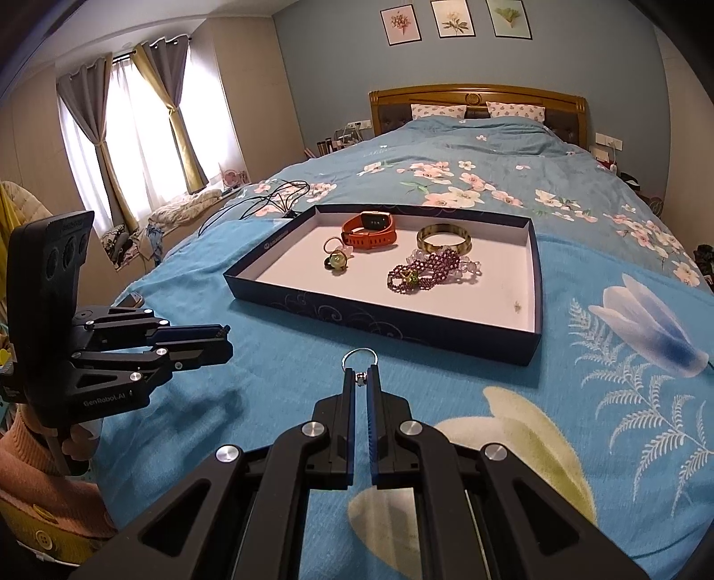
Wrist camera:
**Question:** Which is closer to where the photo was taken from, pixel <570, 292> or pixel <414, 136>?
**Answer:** That's pixel <570, 292>.

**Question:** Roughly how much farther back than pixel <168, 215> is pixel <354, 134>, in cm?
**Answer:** About 55 cm further away.

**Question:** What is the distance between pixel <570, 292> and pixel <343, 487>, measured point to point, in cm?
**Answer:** I get 25 cm.

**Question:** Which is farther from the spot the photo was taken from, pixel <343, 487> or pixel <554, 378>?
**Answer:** Pixel <554, 378>, by depth.

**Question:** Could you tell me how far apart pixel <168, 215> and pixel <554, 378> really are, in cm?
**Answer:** Close to 238 cm.

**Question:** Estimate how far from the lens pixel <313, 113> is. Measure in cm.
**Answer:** 229 cm or so.

